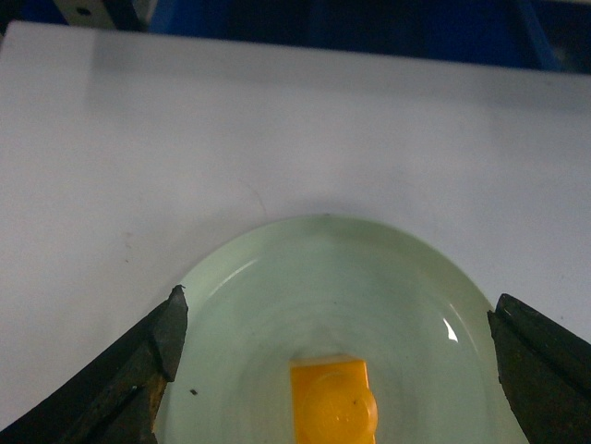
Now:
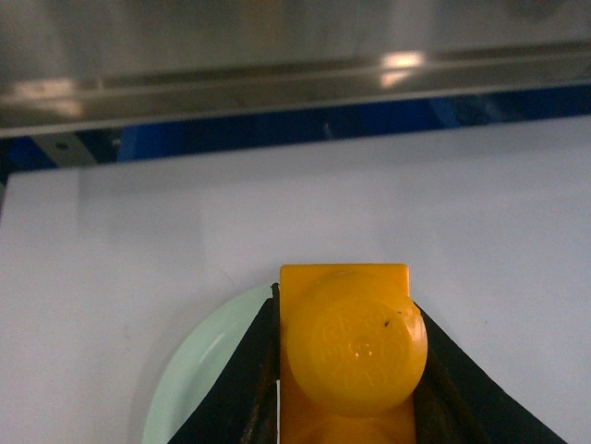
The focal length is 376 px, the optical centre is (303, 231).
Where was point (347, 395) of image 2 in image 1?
moved
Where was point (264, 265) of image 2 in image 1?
[306, 194]
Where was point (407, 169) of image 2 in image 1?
[501, 111]
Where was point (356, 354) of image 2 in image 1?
moved
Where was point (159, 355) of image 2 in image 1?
[163, 275]
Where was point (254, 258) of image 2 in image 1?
[295, 182]
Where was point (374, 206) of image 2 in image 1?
[452, 149]
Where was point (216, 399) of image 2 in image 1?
on the gripper
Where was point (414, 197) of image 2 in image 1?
[503, 147]
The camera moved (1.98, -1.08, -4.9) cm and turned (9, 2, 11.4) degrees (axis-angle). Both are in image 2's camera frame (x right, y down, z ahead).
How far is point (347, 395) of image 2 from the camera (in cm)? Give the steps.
In image 1: it moved, so can't triangulate
Estimated depth ≈ 6.5 cm
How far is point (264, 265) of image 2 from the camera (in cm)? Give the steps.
In image 1: (306, 194)
Lens distortion: small
Corrected for the turn = (306, 194) rotated by (-9, -2, -11.4) degrees = (291, 254)
Parallax in x = 291 - 264 = 27 px
Pixels from centre = 291 - 303 = -12 px
Depth = (focal length * move right - pixels from centre * move ahead) / parallax = (376 * 1.98 - (-12) * (-4.9)) / 27 = (744.48 - 58.8) / 27 = 685.68 / 27 = 25.4 cm
